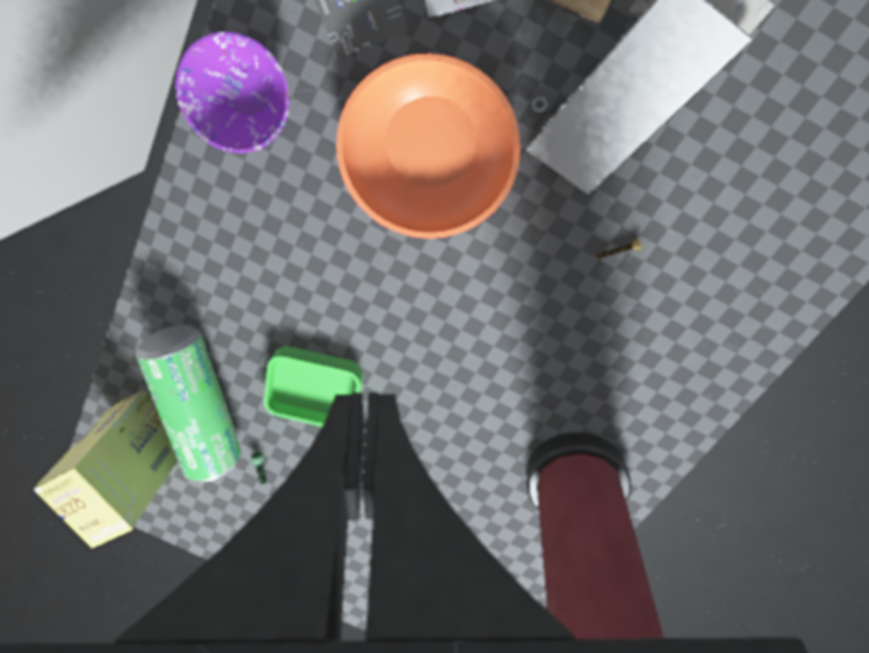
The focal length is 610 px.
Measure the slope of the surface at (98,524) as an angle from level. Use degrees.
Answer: 0 degrees
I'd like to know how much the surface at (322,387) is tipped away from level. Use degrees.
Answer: 0 degrees
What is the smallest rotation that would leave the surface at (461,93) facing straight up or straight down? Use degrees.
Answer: 33 degrees
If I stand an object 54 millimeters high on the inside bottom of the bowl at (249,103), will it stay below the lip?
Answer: No
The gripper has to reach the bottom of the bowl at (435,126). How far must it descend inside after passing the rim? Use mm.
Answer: 29 millimeters
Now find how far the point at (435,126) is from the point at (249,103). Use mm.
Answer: 138 millimeters
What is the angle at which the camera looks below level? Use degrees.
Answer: 61 degrees
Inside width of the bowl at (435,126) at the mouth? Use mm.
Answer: 118 millimeters
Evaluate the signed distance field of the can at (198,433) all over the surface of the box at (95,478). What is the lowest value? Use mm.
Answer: 7 millimeters
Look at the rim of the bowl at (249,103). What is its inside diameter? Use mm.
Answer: 76 millimeters
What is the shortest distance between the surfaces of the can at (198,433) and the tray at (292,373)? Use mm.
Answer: 36 millimeters
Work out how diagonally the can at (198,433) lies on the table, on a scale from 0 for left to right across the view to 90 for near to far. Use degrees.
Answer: 81 degrees
